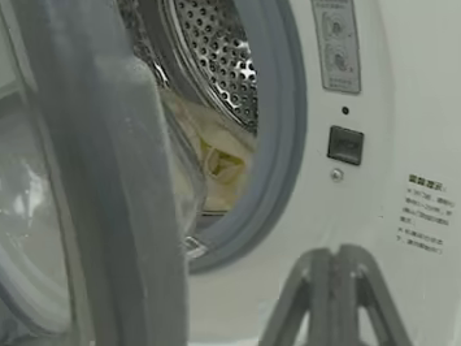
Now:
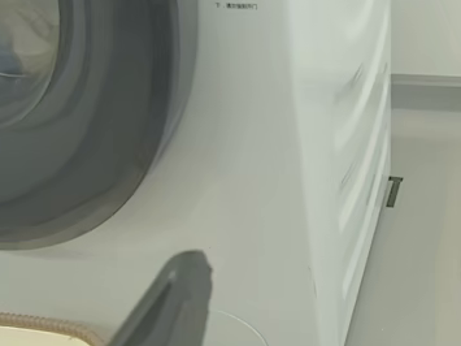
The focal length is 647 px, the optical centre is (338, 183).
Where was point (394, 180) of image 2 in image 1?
out of view
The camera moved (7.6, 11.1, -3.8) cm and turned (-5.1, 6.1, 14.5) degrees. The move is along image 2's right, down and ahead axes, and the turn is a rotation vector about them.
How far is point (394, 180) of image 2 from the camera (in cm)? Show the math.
In image 1: out of view, so can't triangulate
Estimated depth ≈ 100.3 cm
